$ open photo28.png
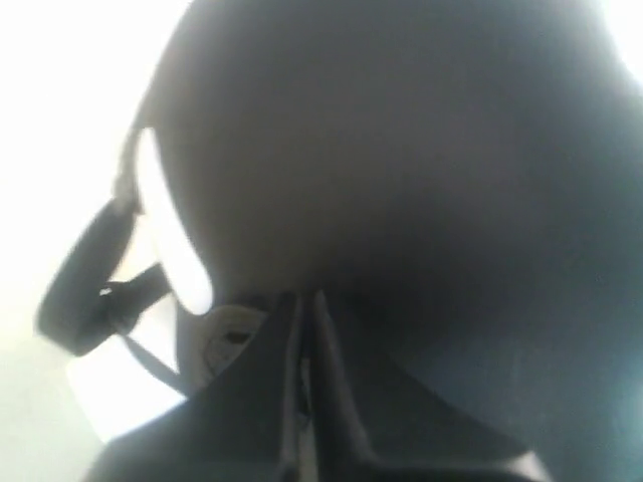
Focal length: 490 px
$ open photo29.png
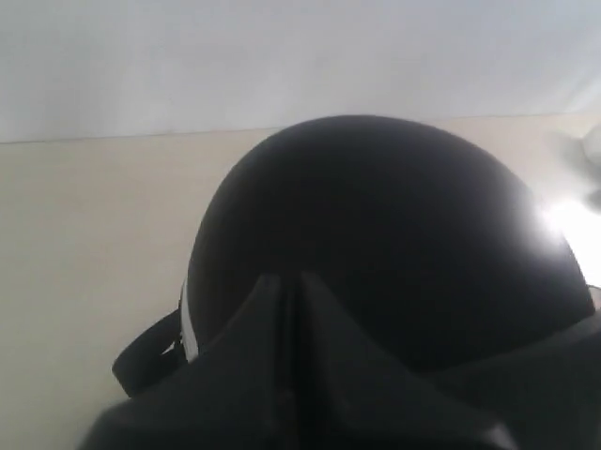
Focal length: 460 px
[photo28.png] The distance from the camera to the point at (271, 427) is 6.2 centimetres.
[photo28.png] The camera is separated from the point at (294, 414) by 6.9 centimetres.
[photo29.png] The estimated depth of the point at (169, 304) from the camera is 57.5 centimetres.
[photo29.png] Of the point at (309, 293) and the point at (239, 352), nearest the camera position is the point at (239, 352).
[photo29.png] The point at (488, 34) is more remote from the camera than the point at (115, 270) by 27.8 centimetres.
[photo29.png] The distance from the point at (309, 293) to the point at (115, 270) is 52.7 centimetres.
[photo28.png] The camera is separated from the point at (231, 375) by 7.8 centimetres.
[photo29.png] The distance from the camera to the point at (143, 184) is 68.0 centimetres.
